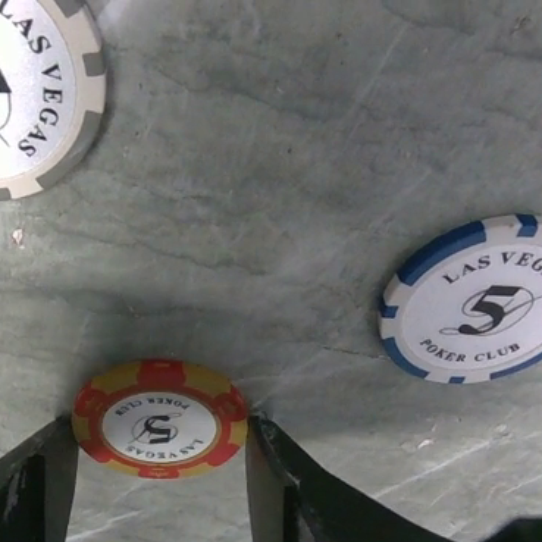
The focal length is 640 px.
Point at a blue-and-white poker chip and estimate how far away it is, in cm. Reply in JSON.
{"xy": [491, 297], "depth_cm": 11.8}
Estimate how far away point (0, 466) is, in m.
0.111
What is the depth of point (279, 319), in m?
0.125
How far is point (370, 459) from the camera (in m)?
0.158
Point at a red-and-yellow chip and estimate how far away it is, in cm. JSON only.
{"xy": [157, 410], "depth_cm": 13.7}
